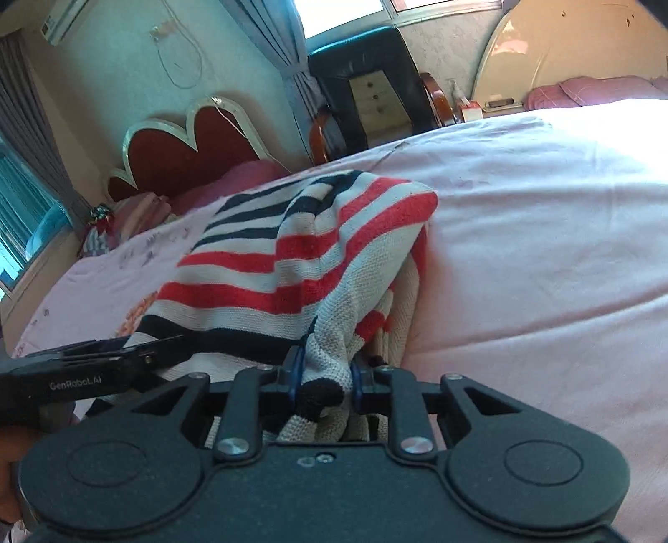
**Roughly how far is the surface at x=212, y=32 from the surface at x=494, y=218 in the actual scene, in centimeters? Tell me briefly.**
Around 174.0 cm, point to point.

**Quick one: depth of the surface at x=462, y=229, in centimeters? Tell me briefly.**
Roughly 21.1 cm.

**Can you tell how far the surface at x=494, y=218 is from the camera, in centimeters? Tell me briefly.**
It's about 20.3 cm away.

